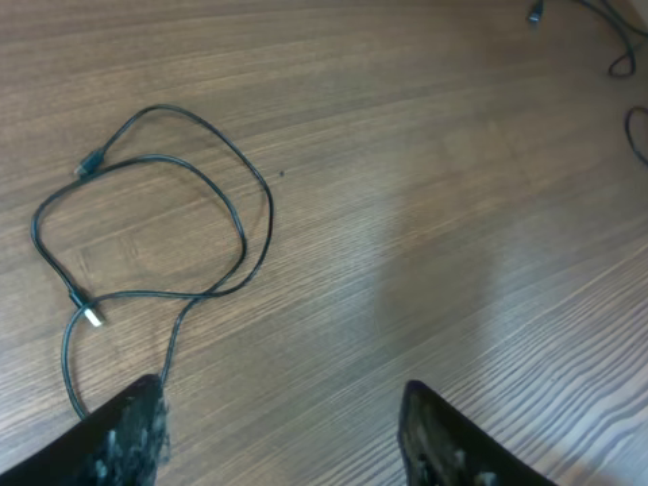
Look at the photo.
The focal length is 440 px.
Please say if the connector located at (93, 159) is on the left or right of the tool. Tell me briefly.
Hmm, left.
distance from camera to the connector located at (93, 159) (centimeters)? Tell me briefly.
33.7 centimeters or so.
